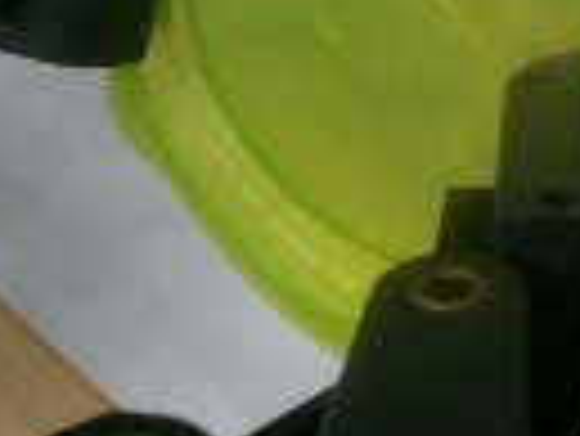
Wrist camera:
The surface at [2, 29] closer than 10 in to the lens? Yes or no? Yes.
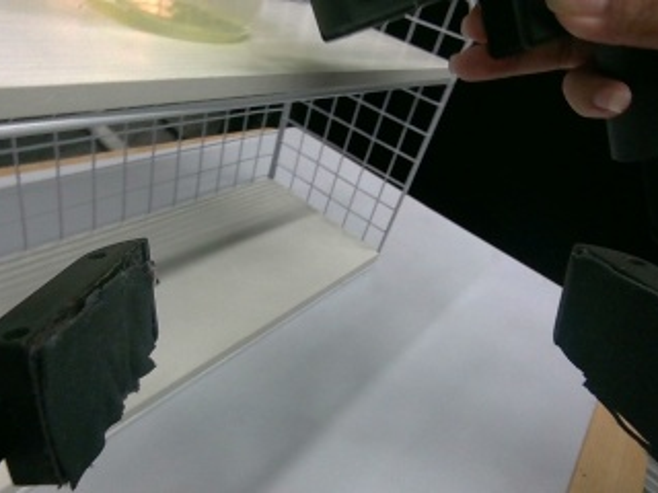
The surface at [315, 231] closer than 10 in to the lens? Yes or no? No.
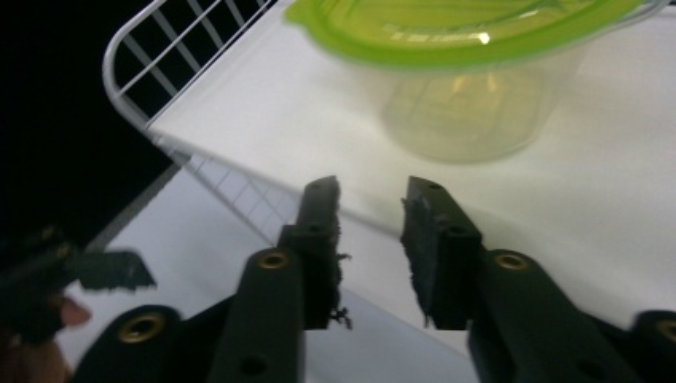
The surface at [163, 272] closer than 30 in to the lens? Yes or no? Yes.
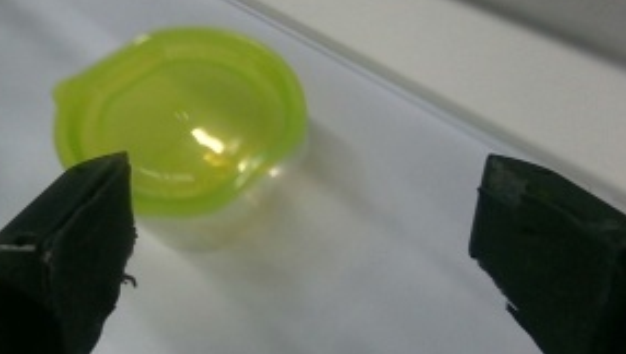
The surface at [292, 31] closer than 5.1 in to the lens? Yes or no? No.
